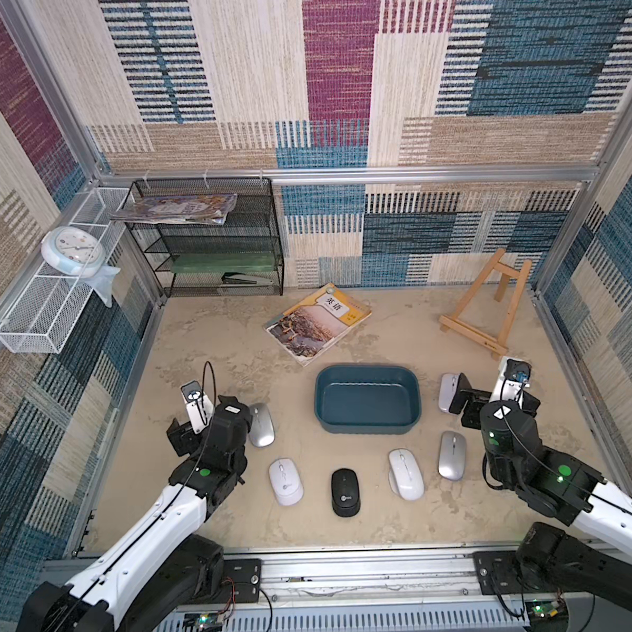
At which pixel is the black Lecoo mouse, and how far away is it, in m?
(345, 498), 0.817 m
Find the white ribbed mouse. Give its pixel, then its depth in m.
(283, 473), 0.857 m
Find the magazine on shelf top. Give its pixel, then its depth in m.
(207, 208), 0.892 m
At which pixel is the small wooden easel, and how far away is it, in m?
(464, 329), 1.065 m
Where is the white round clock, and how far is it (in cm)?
(78, 252), 76.6 cm
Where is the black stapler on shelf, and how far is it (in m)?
(229, 277), 1.115 m
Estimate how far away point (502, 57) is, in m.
0.779
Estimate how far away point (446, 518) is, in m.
0.824
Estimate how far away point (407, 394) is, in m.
0.984
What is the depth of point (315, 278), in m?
1.232
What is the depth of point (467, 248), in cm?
115.8
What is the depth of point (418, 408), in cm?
91.4
